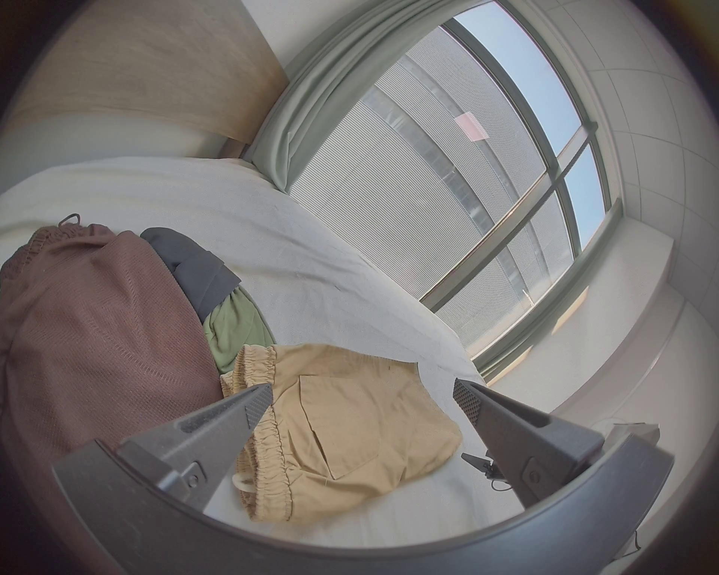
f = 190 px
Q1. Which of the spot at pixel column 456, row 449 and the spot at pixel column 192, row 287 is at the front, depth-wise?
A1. the spot at pixel column 192, row 287

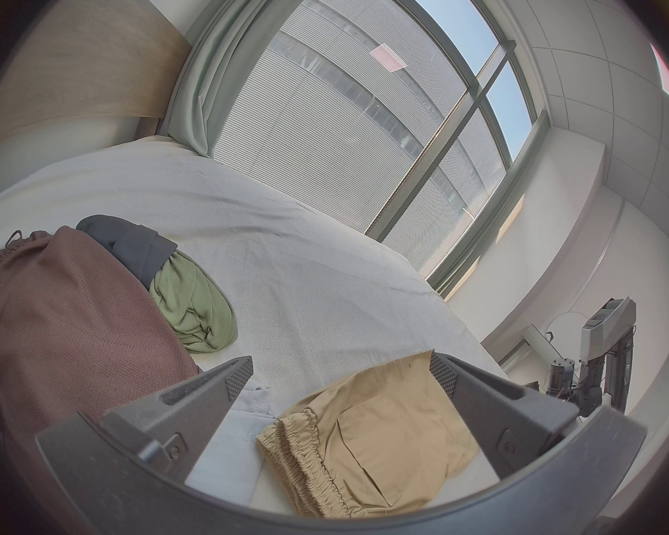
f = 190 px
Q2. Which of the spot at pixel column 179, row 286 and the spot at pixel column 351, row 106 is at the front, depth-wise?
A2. the spot at pixel column 179, row 286

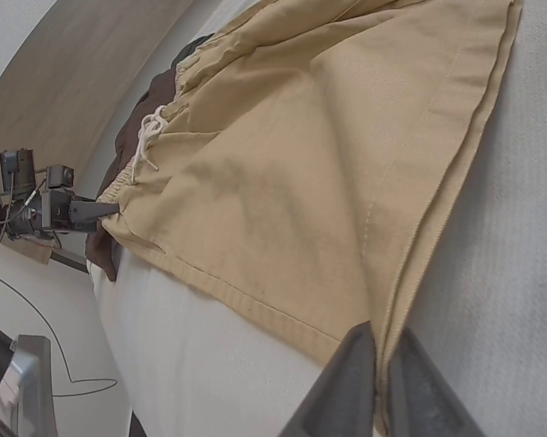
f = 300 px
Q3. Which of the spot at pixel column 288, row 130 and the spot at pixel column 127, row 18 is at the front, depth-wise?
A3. the spot at pixel column 288, row 130

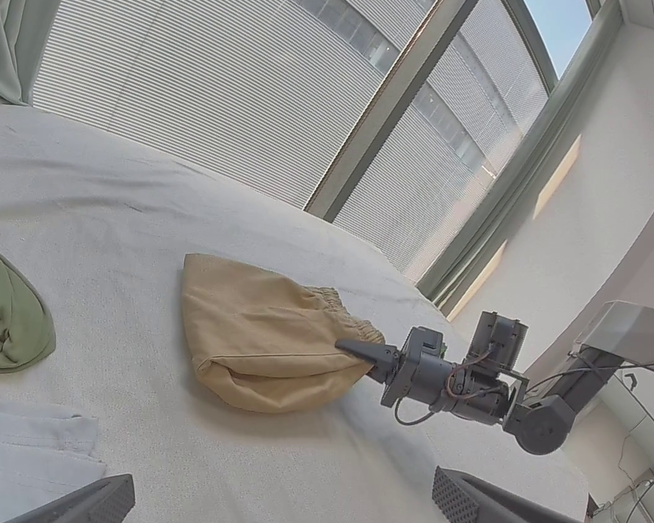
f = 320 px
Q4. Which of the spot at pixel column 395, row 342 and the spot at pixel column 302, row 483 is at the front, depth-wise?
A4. the spot at pixel column 302, row 483

